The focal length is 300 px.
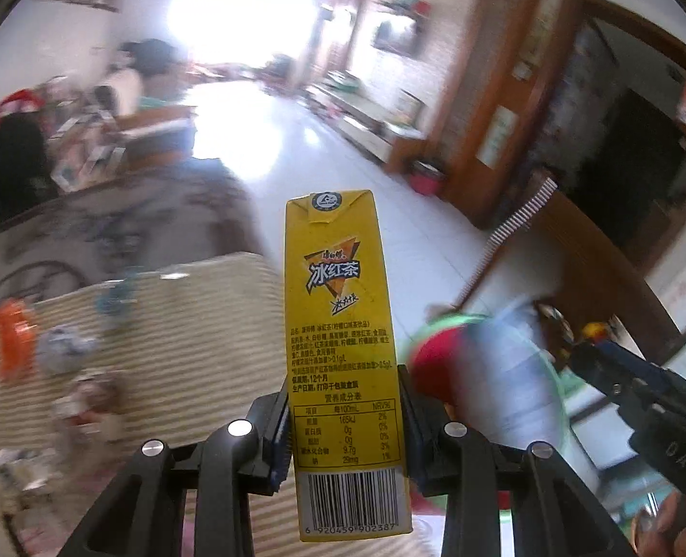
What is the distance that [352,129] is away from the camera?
268.2 cm

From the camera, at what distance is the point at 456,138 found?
2057 millimetres

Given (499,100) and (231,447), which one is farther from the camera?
(499,100)

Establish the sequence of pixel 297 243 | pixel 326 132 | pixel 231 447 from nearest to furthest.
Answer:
pixel 231 447 → pixel 297 243 → pixel 326 132

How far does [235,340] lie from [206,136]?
290.4 cm

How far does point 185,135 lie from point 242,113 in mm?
1859

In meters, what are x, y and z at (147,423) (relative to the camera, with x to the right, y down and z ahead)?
(-0.196, 0.138, 0.220)

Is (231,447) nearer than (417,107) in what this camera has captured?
Yes

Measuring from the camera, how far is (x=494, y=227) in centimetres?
220.4

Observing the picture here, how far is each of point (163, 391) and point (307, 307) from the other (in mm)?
252

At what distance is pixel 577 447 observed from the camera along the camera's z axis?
966mm

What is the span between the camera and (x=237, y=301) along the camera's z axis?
0.344 metres

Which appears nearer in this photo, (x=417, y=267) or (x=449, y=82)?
(x=417, y=267)

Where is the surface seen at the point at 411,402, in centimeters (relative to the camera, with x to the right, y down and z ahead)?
(2.1, 3.8, 8.4)

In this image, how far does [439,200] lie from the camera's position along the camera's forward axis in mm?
2317

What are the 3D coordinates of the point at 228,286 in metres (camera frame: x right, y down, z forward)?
(-0.144, 0.008, 0.356)

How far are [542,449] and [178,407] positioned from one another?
0.297m

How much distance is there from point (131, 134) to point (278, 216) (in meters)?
1.179

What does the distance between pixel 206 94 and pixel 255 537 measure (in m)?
5.189

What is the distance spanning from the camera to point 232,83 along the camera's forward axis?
4.315 m

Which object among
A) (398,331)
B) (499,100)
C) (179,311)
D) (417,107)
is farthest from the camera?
(417,107)

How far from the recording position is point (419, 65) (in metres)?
2.185

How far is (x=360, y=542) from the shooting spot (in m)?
0.183
